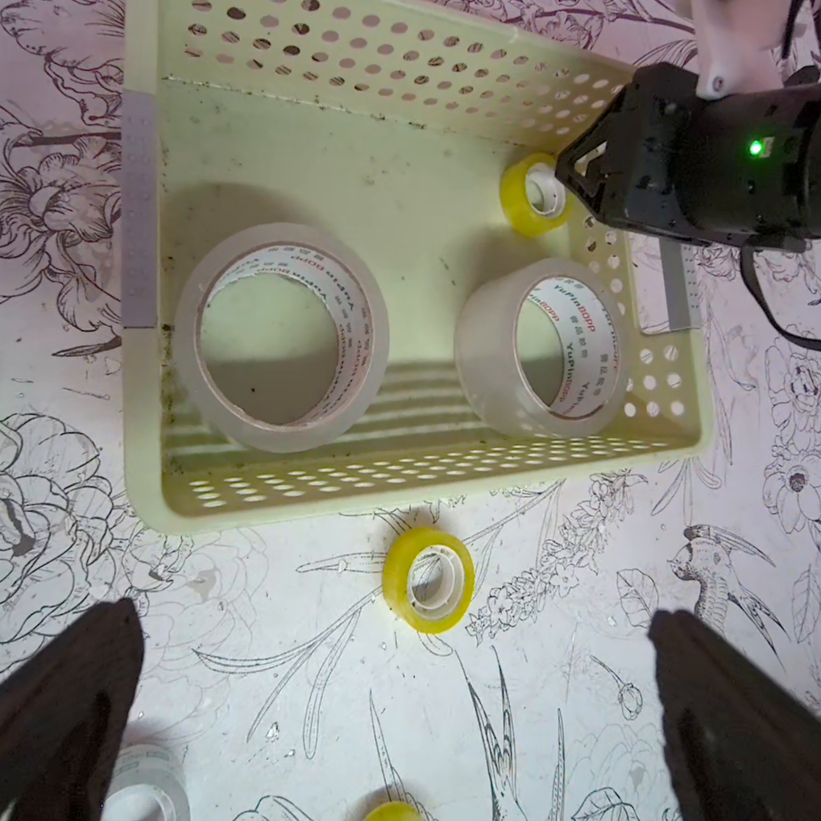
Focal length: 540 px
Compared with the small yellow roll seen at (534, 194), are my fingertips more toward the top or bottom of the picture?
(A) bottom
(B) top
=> (A)
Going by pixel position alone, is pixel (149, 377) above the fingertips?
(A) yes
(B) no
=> (A)
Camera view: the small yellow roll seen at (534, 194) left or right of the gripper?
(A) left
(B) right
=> (B)
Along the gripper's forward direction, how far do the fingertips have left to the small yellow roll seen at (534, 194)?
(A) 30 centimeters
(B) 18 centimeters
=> (A)
